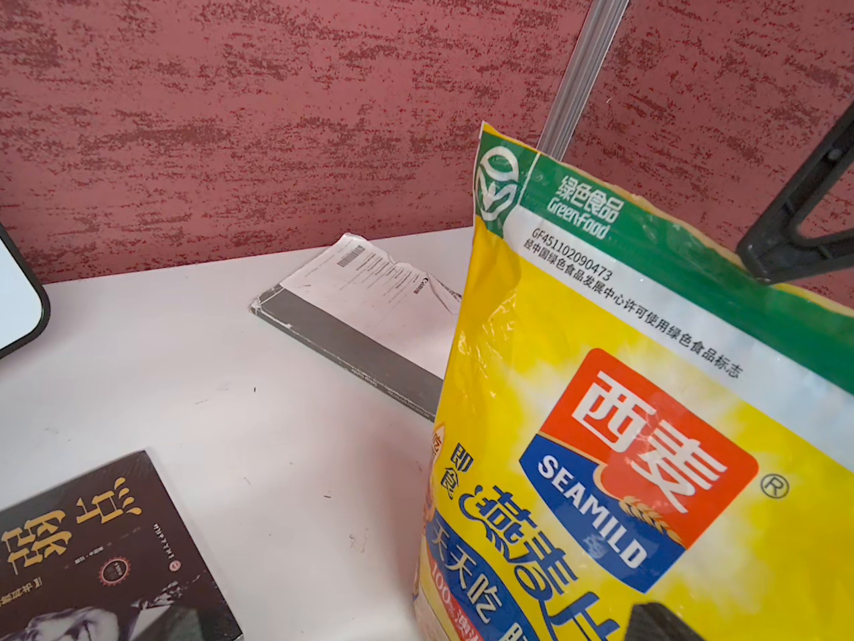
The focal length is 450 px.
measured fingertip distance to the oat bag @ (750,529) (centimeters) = 12.2
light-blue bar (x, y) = no light-blue bar visible
